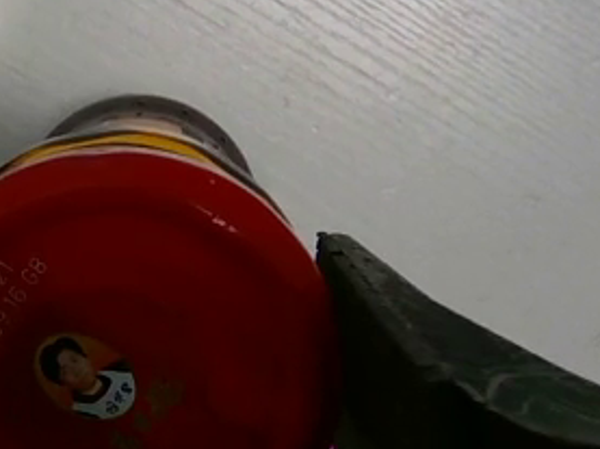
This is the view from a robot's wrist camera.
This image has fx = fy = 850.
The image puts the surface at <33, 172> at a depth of 10.6 cm.
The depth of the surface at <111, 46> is 23.7 cm.
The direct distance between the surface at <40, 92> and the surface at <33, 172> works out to 14.0 cm.
